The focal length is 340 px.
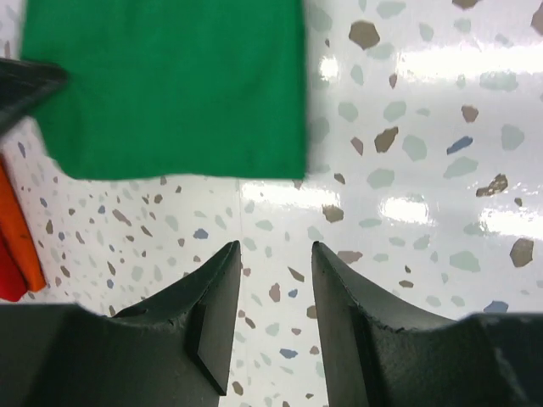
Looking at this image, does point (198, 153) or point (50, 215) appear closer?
point (198, 153)

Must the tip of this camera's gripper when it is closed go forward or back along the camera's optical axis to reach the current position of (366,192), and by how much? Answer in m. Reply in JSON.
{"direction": "forward", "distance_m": 0.099}

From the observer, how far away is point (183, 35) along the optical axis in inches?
10.19

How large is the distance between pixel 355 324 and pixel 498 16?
20.8cm

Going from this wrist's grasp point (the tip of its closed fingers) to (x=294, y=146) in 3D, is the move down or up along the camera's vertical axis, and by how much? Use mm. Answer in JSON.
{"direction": "up", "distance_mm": 65}

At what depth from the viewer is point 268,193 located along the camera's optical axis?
0.938ft

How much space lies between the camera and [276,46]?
23.5 cm

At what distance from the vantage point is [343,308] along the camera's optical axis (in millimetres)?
77

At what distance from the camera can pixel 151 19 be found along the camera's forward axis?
26.5cm

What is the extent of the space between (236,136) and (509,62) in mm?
188

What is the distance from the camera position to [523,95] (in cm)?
19.1

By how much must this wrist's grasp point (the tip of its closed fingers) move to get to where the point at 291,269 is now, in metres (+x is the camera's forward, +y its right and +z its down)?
(0.148, 0.013, 0.036)

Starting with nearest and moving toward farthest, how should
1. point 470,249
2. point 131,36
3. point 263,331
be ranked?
point 470,249
point 131,36
point 263,331

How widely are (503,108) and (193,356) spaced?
0.717 ft

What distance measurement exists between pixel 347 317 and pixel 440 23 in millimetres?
202

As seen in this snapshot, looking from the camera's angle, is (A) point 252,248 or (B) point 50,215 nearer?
(A) point 252,248

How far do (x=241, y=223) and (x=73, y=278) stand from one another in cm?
31.6

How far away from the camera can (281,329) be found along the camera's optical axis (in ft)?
1.063

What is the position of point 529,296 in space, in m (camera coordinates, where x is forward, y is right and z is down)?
(0.219, 0.166, 0.058)

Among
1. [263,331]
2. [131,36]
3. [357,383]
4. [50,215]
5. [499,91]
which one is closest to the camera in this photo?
[357,383]

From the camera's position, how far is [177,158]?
0.306 m

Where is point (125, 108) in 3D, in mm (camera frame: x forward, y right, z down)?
(296, -136, -90)

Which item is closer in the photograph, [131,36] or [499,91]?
[499,91]

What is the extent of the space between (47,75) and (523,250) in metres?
0.370

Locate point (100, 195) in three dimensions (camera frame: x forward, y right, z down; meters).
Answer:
(0.389, -0.209, -0.016)

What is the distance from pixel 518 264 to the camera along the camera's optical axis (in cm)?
21.6

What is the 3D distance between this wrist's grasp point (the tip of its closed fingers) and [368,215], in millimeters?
125
